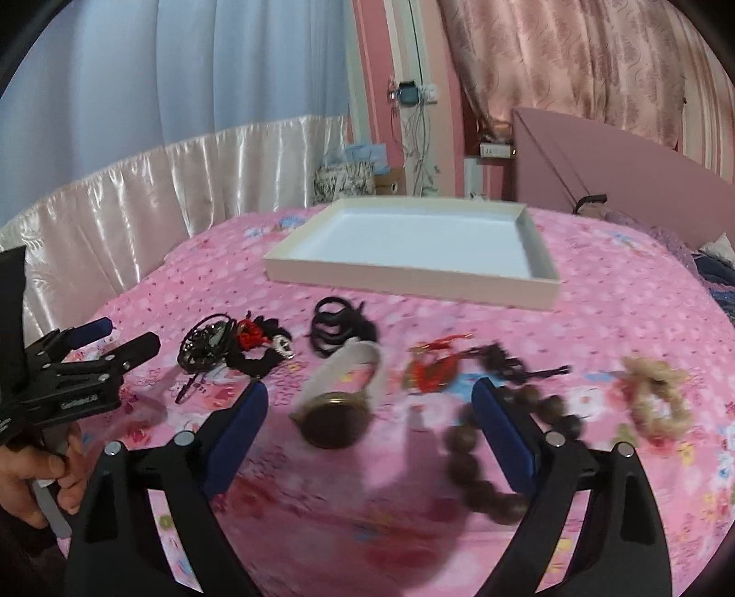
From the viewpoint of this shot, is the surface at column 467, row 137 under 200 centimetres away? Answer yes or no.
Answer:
Yes.
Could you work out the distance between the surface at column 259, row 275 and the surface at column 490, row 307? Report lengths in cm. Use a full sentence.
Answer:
The real-world distance between the surface at column 259, row 275 and the surface at column 490, row 307 is approximately 28.5 centimetres.
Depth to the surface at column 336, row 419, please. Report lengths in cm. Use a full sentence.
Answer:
Along the camera's viewing axis, the surface at column 336, row 419 is 15.2 centimetres out.
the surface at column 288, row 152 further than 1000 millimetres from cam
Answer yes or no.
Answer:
No.
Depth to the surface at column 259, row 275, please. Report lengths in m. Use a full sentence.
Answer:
In camera coordinates, the surface at column 259, row 275 has a depth of 0.359 metres.
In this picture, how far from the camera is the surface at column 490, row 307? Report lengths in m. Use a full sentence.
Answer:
The surface at column 490, row 307 lies at roughly 0.253 metres from the camera.
